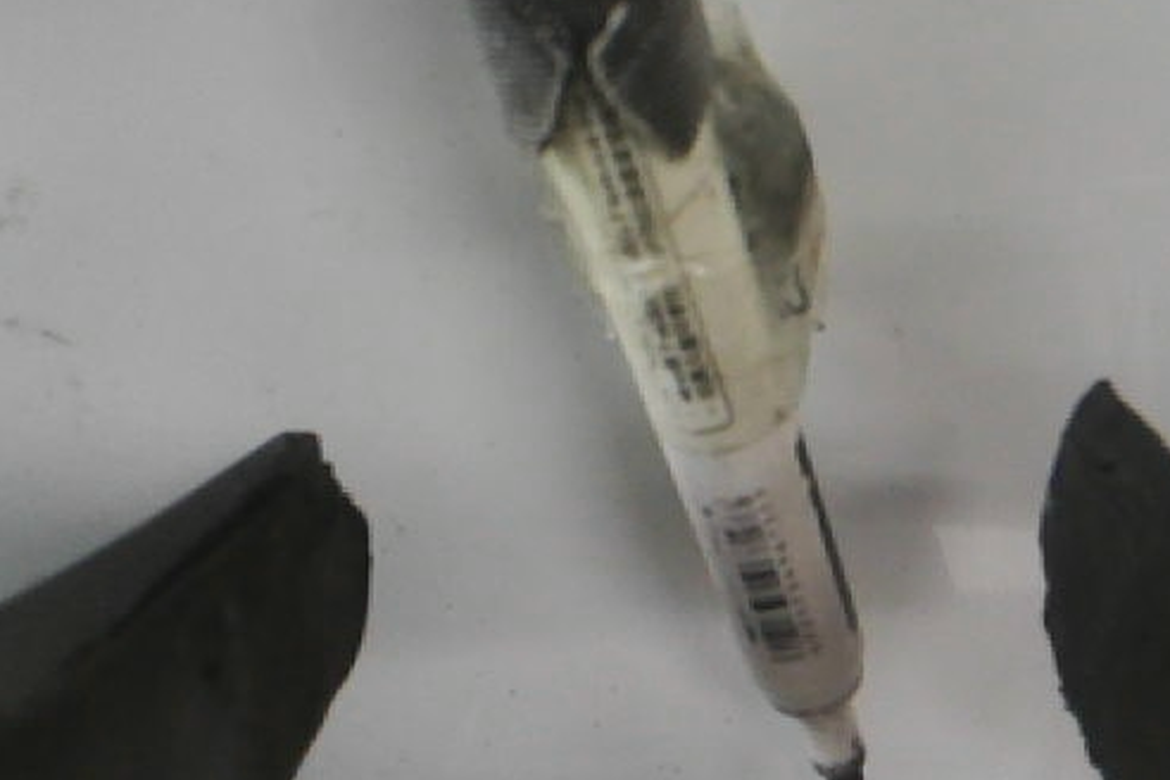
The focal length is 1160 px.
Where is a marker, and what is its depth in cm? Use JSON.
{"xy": [669, 143], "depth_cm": 10.6}
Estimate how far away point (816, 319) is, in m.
0.136
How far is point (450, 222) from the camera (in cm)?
13.4
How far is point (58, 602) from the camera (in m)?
0.079
